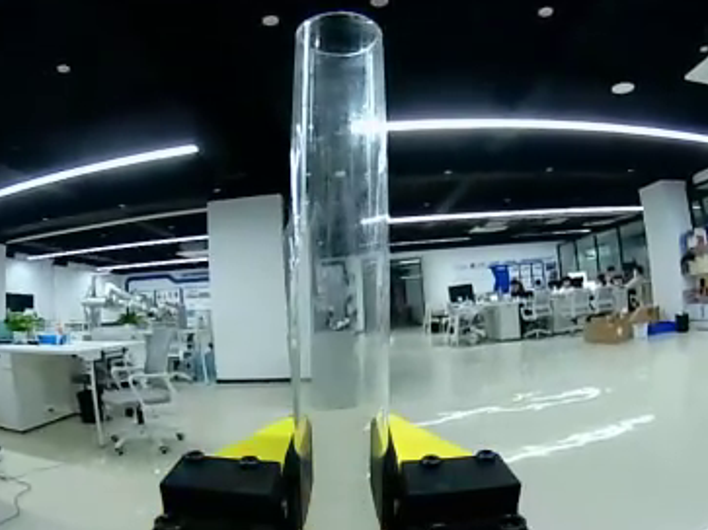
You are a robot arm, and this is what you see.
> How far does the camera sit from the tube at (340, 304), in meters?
0.098
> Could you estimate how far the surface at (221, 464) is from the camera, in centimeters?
8.5
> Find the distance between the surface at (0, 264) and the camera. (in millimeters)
4923
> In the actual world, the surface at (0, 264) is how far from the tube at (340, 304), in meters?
7.533
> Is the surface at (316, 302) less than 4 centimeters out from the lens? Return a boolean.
false
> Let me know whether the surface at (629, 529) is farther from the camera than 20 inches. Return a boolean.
true
